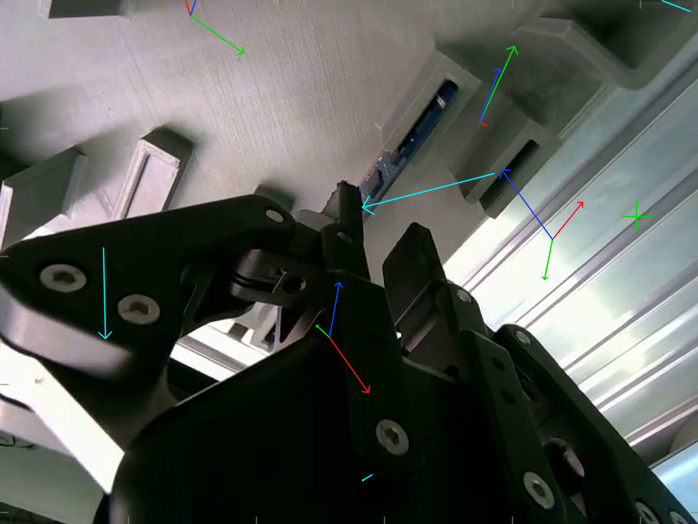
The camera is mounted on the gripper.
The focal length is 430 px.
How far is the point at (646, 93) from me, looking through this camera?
6in.
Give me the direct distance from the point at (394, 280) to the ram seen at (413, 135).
2in.
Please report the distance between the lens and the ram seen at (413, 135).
6in.
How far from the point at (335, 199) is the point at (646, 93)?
5in.
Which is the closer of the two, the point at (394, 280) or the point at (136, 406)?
The point at (136, 406).
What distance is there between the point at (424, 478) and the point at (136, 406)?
2in.
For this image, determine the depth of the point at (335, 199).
6in.
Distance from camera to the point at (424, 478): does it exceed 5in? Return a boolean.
False
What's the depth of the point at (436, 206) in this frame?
7in.
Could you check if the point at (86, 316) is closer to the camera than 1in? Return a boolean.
False
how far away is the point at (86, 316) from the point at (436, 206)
6in.
